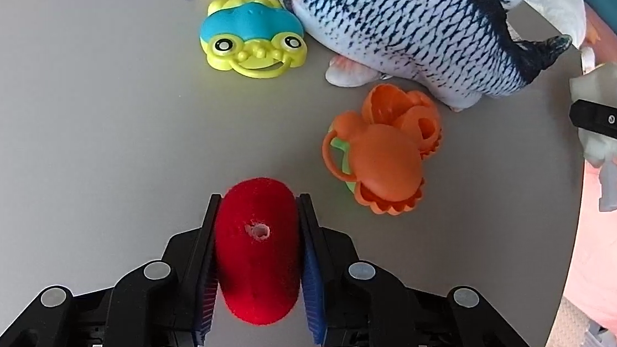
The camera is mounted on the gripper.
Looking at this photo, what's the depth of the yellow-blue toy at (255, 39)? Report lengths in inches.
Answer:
6.4 in.
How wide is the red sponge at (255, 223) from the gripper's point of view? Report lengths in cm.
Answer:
2.2 cm.
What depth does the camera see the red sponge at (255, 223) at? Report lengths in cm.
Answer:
8.8 cm.
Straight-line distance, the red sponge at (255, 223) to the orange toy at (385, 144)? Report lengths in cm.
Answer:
7.6 cm.
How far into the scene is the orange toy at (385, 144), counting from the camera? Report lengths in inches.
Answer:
5.5 in.
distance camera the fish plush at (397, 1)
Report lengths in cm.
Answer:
14.1 cm.
